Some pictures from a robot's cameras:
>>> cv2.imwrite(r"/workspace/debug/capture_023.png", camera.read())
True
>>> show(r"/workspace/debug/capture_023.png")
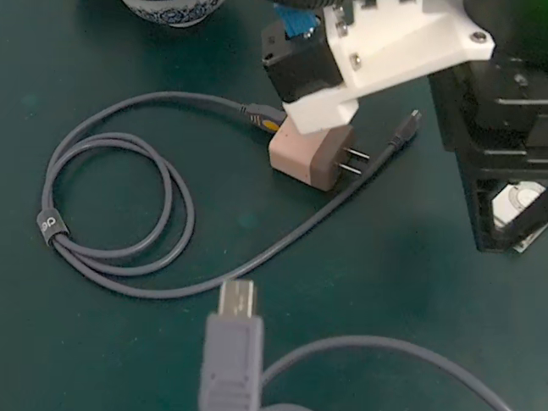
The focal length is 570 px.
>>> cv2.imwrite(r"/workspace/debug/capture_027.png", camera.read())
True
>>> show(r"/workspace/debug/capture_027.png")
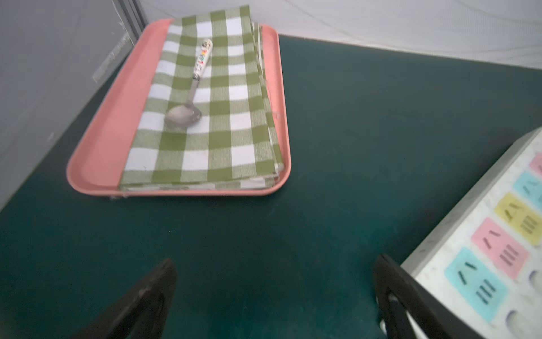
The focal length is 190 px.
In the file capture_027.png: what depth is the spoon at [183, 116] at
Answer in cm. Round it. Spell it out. Twenty-two centimetres.
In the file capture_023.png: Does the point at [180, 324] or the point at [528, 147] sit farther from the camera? The point at [180, 324].
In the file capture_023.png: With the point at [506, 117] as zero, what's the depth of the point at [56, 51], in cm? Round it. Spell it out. Twenty-six centimetres.
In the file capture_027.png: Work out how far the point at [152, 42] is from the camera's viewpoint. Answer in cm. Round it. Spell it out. Thirty-one centimetres.
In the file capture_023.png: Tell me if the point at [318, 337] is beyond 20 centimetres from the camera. Yes.
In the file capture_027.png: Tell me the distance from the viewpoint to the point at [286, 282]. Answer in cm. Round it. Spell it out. Sixteen centimetres.
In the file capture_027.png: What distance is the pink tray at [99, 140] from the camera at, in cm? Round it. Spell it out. Twenty-one centimetres.
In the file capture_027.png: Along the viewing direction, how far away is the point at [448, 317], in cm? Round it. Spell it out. Six centimetres.
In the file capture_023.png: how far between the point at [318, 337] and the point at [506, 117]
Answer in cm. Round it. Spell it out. Sixteen centimetres.
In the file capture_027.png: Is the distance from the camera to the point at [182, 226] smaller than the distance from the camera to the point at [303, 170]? Yes.
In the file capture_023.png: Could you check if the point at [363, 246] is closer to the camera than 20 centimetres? No.
